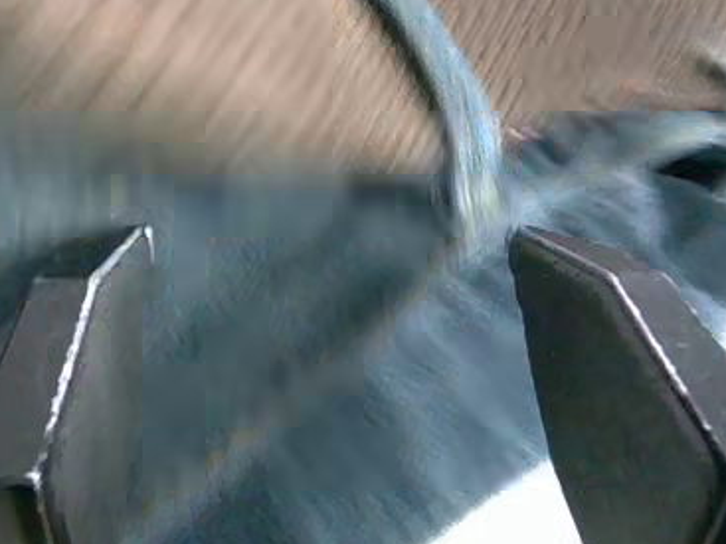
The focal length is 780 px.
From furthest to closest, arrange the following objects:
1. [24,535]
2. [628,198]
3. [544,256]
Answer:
1. [628,198]
2. [544,256]
3. [24,535]

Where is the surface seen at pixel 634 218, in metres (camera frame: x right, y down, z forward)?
(0.054, -0.011, 0.166)

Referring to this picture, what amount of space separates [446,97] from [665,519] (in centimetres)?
6.7

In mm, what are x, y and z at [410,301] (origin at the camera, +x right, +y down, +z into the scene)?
(7, 4, 122)

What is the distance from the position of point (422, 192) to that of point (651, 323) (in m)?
0.047

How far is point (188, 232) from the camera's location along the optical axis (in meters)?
0.103

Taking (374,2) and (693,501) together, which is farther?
(374,2)

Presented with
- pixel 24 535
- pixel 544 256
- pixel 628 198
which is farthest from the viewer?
pixel 628 198

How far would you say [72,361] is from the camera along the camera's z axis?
67 mm

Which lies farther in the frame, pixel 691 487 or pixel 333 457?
pixel 333 457

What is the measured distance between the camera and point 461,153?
0.120 m

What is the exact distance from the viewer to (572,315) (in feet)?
0.287

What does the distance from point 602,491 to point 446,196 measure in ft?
0.169

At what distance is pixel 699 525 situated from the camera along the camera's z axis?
6.9 cm

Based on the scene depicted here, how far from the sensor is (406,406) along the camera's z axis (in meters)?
0.119

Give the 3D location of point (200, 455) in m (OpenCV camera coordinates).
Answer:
(-0.021, 0.023, 0.101)

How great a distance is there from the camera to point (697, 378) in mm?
73

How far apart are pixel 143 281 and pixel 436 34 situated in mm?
62

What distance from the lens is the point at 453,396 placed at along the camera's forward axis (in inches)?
4.84

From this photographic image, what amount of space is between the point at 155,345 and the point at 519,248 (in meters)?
0.047

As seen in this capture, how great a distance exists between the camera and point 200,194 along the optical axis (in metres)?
0.104
